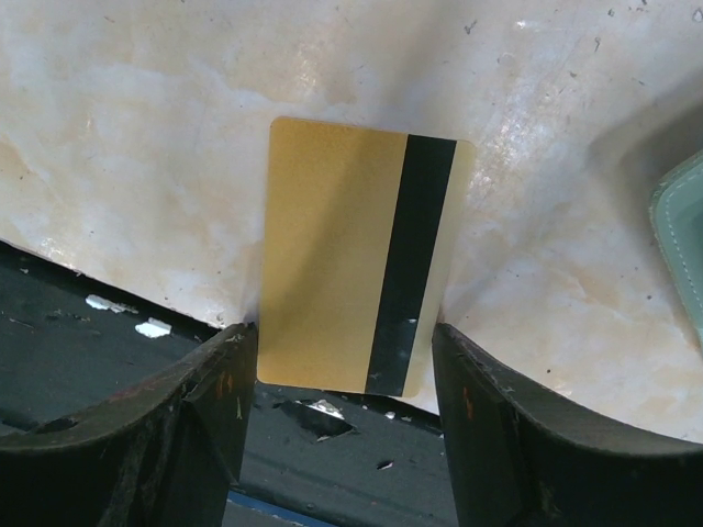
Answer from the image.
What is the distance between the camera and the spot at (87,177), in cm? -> 12.9 cm.
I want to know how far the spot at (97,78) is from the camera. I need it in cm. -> 11.8 cm.
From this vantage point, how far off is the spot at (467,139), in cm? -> 12.3 cm.
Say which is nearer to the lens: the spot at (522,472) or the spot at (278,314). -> The spot at (522,472).
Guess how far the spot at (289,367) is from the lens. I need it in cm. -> 15.5 cm.
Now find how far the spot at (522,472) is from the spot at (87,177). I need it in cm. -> 12.6 cm.
